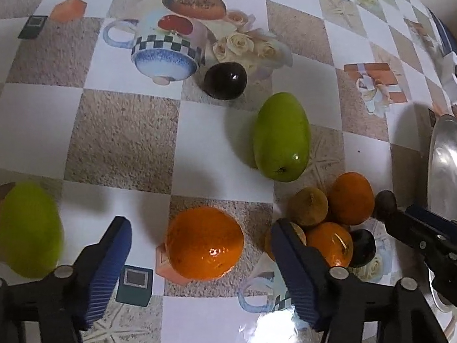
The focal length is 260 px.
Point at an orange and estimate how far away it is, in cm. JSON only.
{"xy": [204, 240], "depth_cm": 11.6}
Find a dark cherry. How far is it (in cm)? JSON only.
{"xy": [225, 81], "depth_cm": 15.7}
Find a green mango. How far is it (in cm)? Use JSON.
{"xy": [281, 134], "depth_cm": 14.0}
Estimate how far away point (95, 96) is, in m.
0.158
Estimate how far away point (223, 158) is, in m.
0.164
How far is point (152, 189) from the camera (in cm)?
15.1
